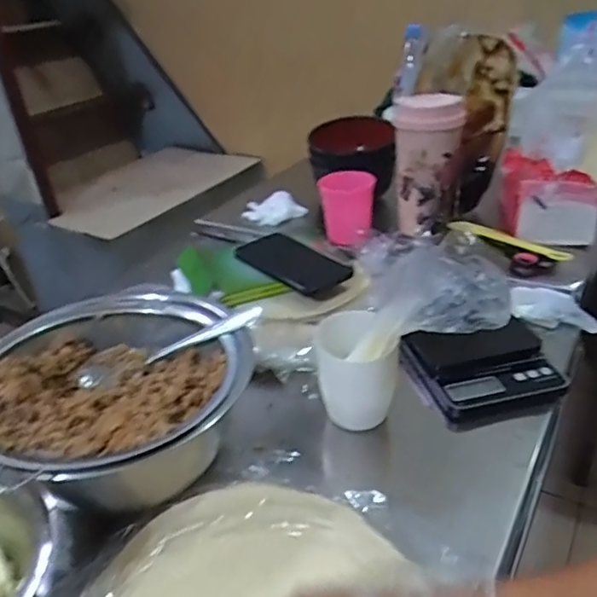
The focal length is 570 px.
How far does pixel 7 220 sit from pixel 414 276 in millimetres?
1687

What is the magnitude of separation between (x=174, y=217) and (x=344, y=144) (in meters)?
0.84

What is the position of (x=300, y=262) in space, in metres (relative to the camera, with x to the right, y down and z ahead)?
(0.003, -0.048, 0.755)

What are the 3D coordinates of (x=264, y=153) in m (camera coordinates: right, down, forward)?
(-0.125, -0.541, 2.127)

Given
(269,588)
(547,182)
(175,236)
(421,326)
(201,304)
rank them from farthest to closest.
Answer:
(175,236)
(547,182)
(201,304)
(421,326)
(269,588)

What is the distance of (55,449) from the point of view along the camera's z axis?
40.3 centimetres

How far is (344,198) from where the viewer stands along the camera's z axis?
0.77m

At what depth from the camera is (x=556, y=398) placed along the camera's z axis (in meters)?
0.56

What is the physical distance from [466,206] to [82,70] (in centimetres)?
185.4

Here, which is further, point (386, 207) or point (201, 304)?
point (386, 207)

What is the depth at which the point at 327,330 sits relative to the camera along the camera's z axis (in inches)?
21.08

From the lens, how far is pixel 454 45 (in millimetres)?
794

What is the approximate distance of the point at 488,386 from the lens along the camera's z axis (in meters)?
0.57

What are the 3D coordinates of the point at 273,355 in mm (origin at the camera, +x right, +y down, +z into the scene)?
(-26, 59, 596)

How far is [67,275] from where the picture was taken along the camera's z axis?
1656 millimetres

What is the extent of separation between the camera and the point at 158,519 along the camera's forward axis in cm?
45.4

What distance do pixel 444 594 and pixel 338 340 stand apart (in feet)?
0.89

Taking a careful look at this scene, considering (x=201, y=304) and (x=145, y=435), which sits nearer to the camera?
(x=145, y=435)

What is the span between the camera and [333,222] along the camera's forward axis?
792 mm

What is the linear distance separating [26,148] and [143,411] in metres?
1.42

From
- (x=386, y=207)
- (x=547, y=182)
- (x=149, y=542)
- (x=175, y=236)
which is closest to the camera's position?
(x=149, y=542)

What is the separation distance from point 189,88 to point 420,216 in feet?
5.27

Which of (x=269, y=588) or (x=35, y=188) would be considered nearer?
(x=269, y=588)
